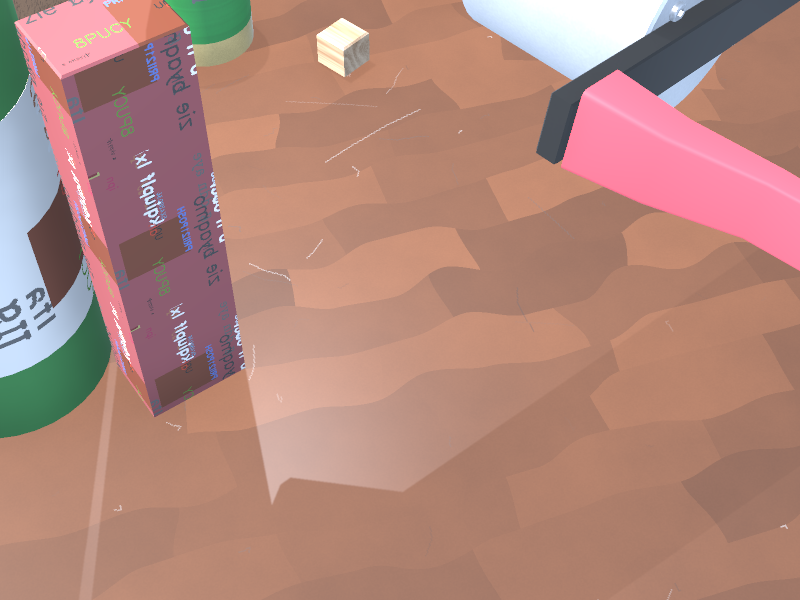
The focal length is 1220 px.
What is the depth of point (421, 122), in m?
0.629
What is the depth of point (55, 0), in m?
0.544
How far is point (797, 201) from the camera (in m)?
0.244
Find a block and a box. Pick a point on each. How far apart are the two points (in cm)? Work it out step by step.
Block: at (343, 47), depth ≈ 63.7 cm
Box: at (139, 187), depth ≈ 42.0 cm
Gap across the image ≈ 11.1 cm
Depth gap = 63.7 − 42.0 = 21.7 cm
Total distance = √(gap across the image² + depth gap²) = √(11.1² + 21.7²) = 24.4 cm
